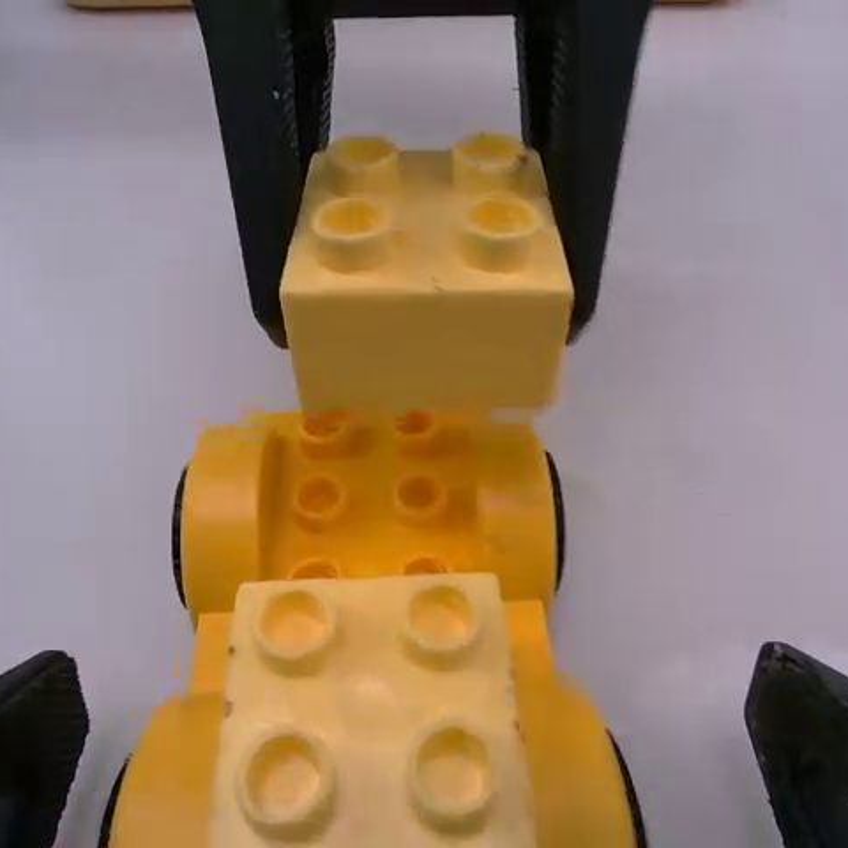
What is the current distance between the fingertips and the yellow block at [416, 493] in mm? No need to be exact. Tell me briefly.
=> Measured from the fingertips, the yellow block at [416, 493] is 31 mm away.
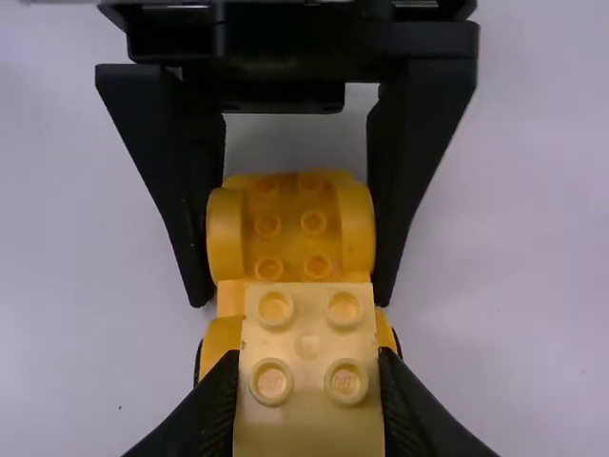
What is the current distance between the fingertips and the rounded yellow brick at [271, 378] in mm? No need to be exact. Tell me briefly.
=> Measured from the fingertips, the rounded yellow brick at [271, 378] is 14 mm away.
